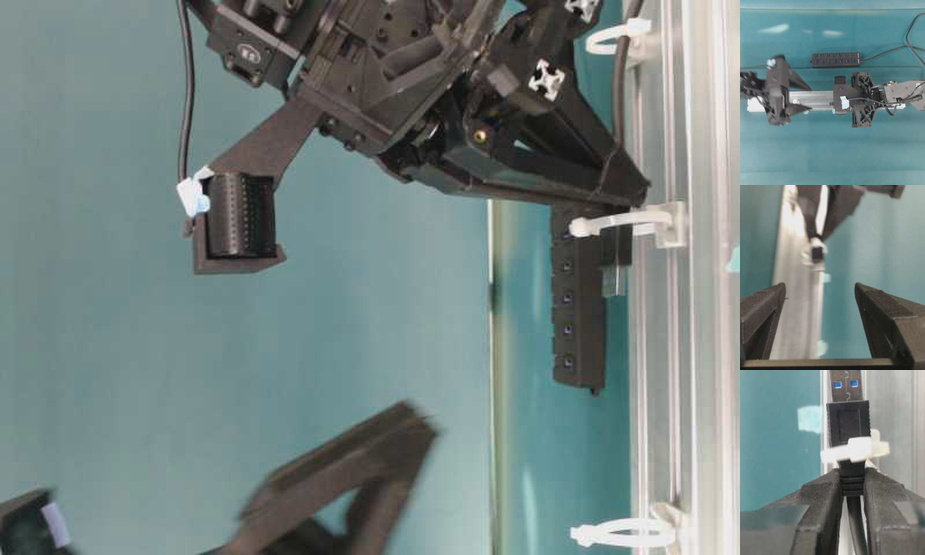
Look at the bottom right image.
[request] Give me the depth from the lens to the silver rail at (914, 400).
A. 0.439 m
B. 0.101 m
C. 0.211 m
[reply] C
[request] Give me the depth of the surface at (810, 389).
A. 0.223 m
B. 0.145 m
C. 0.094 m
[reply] A
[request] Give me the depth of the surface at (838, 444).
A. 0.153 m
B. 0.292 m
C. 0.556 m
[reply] A
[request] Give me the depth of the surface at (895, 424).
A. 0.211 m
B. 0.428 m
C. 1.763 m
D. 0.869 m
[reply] A
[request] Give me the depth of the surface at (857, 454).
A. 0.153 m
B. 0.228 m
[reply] A
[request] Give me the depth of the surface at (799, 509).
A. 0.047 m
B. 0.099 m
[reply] B
